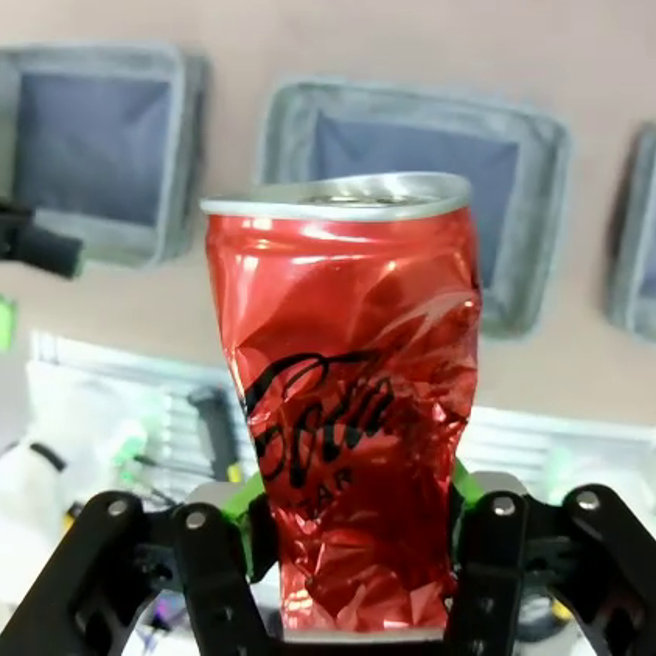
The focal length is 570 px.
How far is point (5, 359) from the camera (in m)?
1.750
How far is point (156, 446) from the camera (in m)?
0.851
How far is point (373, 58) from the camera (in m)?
0.538
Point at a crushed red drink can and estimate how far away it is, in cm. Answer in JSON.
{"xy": [347, 286], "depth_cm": 9.7}
